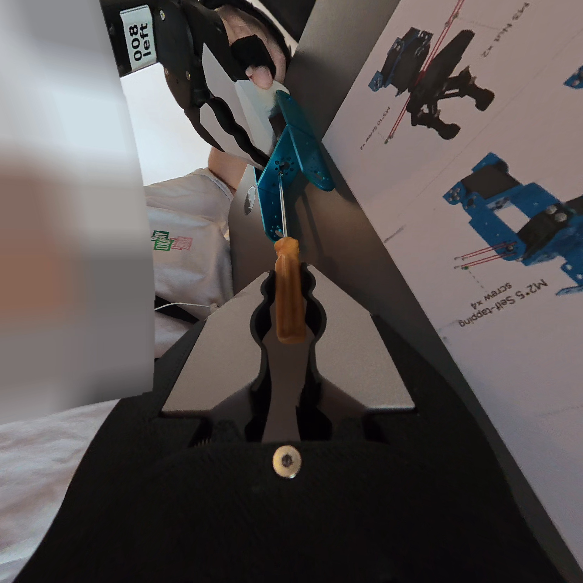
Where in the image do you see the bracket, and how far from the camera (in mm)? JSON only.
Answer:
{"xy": [284, 164], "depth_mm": 197}

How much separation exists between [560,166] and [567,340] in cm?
4.9

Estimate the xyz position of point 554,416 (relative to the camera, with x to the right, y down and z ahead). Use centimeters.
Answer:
(6.9, 3.3, 6.4)

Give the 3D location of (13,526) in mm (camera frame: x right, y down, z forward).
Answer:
(-195, 165, 172)

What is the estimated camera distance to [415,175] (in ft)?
0.357

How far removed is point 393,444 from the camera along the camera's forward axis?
56mm

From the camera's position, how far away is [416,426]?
2.37 inches

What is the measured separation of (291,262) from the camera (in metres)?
0.147

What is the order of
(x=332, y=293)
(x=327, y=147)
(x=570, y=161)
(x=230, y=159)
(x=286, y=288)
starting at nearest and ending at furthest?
1. (x=570, y=161)
2. (x=332, y=293)
3. (x=286, y=288)
4. (x=327, y=147)
5. (x=230, y=159)

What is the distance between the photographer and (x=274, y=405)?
18.8 centimetres

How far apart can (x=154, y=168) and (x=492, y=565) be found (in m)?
2.378

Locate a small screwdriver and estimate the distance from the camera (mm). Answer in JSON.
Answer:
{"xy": [288, 293], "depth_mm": 137}

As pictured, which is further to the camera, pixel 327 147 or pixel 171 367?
pixel 327 147

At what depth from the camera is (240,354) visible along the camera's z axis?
7.9 cm

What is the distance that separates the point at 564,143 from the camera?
0.227 feet

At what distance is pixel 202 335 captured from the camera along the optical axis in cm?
8.7

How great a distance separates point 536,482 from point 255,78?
0.275 meters

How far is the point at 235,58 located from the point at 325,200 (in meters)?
0.135

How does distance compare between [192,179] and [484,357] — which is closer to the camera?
[484,357]
